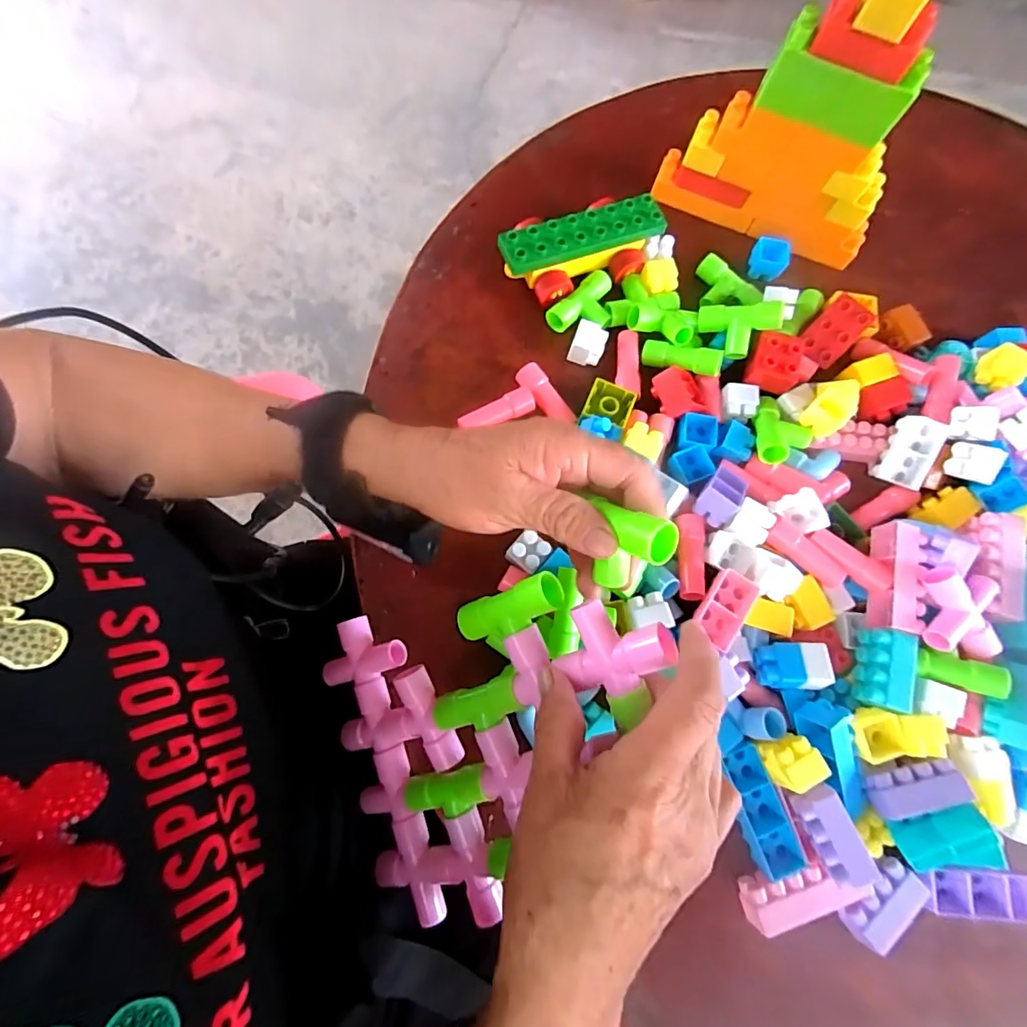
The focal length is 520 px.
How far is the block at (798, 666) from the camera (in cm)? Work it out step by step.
Opposite edges: (752, 665), (833, 667)
Physical size ≈ 5.0 cm
Size in the image = √((833 − 752)² + (667 − 665)²) = 81 px
Depth = focal length × physical size ÷ size in the image = 520 × 5.0 ÷ 81 = 32.1 cm
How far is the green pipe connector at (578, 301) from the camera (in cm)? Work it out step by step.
Opposite edges: (551, 329), (611, 277)
Physical size ≈ 6.2 cm
Size in the image = √((611 − 551)² + (329 − 277)²) = 79 px
Depth = focal length × physical size ÷ size in the image = 520 × 6.2 ÷ 79 = 40.8 cm
